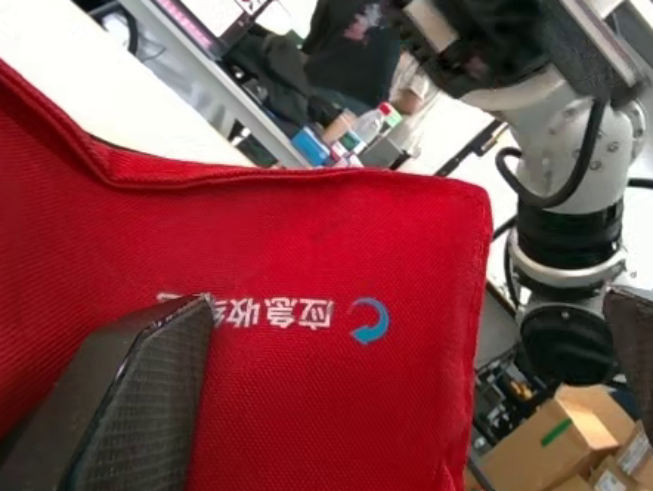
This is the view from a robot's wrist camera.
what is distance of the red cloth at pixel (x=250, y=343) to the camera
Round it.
11 cm

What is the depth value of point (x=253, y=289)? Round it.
11 cm

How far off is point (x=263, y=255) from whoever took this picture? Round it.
12 cm

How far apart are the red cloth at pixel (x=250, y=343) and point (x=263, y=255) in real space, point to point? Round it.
2 cm

